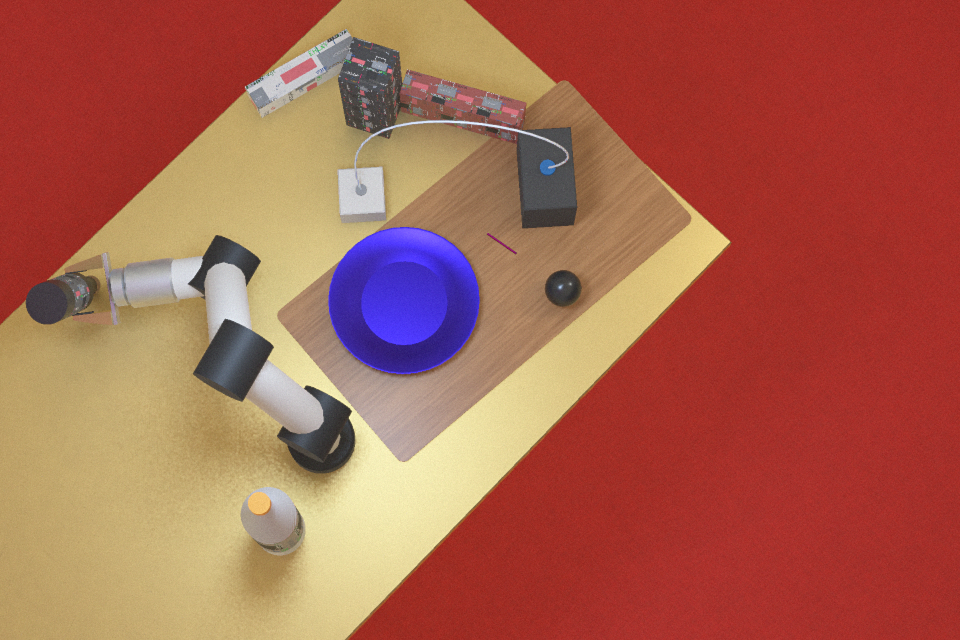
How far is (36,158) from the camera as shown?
374.7cm

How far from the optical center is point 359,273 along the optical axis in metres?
2.939

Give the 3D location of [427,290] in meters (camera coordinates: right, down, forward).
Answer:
(-0.081, -0.045, 2.939)

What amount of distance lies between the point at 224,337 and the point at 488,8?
1.484 m

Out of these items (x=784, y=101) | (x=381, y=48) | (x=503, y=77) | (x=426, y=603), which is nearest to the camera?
(x=381, y=48)

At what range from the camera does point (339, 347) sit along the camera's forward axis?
2.922 m

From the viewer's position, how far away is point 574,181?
113.30 inches

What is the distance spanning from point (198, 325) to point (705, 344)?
113.8 cm

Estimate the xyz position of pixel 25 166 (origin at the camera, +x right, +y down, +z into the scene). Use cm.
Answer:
(-88.9, -30.0, 374.4)

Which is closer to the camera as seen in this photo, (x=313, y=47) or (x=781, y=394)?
(x=313, y=47)

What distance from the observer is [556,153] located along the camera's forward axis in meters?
2.887

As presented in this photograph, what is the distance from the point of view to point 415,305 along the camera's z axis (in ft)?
9.625

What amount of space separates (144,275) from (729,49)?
4.945 ft

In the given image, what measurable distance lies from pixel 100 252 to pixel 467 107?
2.000ft

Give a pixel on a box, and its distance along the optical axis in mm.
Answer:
(299, 74), 2981 mm

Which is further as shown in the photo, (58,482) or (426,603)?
(426,603)

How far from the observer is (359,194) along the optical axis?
2921 mm

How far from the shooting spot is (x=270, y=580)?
2844mm
